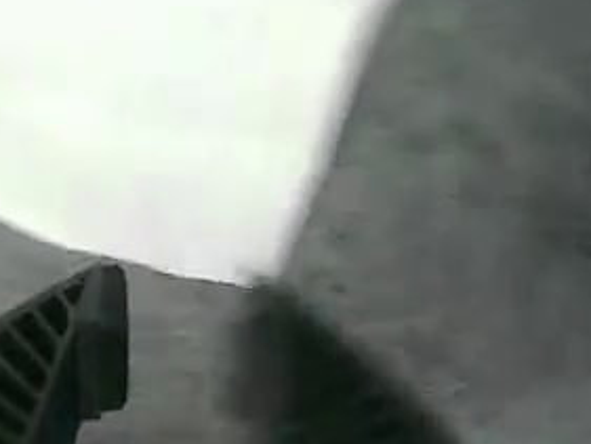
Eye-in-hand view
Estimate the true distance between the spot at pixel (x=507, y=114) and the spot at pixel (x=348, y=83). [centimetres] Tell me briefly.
About 3.5 centimetres.
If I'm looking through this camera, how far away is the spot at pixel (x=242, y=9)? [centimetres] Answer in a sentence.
It's 19.0 centimetres away.
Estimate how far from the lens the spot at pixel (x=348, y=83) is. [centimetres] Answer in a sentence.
It's about 20.1 centimetres away.
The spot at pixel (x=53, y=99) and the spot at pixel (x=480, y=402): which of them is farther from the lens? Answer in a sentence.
The spot at pixel (x=480, y=402) lies farther out.
